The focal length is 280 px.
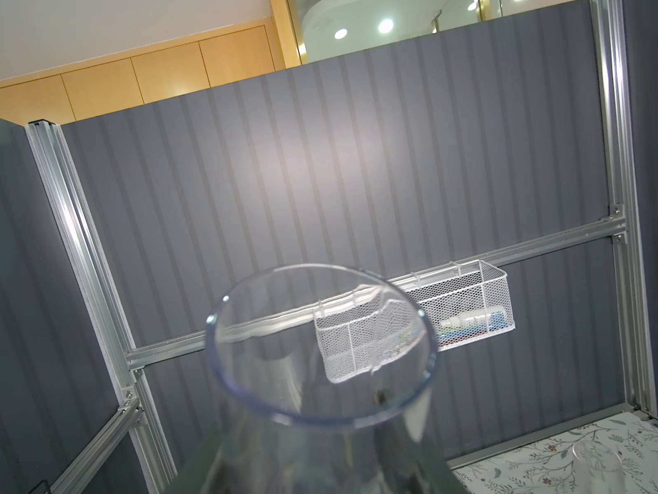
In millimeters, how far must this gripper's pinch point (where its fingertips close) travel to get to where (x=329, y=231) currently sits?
541

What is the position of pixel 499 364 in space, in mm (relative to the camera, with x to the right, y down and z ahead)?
(431, 280, 731)

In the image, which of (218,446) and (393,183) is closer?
(218,446)

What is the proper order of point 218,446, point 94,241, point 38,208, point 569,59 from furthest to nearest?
1. point 569,59
2. point 94,241
3. point 38,208
4. point 218,446

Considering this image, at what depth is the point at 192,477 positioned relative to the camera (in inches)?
2.32

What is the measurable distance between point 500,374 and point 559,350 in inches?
6.59

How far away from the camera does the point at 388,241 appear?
650 millimetres

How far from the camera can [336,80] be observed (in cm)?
59.2

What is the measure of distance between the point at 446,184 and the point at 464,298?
0.24 m

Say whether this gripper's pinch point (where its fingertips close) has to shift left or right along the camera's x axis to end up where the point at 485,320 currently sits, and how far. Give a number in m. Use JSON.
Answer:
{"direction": "right", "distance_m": 0.328}

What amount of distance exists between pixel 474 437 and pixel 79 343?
938 mm

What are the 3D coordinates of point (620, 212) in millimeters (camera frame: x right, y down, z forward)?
(694, -77, 704)

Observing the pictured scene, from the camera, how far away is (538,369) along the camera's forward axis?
2.455 ft

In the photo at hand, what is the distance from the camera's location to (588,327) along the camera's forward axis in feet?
2.48

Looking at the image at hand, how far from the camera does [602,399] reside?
31.02 inches

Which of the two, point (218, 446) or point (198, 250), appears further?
point (198, 250)

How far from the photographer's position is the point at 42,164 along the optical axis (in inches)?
19.70

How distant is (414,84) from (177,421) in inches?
35.45

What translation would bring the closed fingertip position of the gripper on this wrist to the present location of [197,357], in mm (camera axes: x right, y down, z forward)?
(-299, 186, 525)

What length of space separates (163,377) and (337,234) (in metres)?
0.50

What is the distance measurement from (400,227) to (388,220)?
0.102 ft

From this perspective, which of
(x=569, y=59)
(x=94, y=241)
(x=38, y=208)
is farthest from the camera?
(x=569, y=59)

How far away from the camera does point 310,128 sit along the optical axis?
0.59m

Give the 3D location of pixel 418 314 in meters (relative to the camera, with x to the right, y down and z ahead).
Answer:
(0.026, 0.018, 0.082)

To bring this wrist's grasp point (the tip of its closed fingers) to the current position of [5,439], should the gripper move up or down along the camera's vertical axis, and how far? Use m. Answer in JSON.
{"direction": "down", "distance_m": 0.193}

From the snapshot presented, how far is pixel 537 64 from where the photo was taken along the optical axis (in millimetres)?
653

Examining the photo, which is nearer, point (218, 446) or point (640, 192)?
point (218, 446)
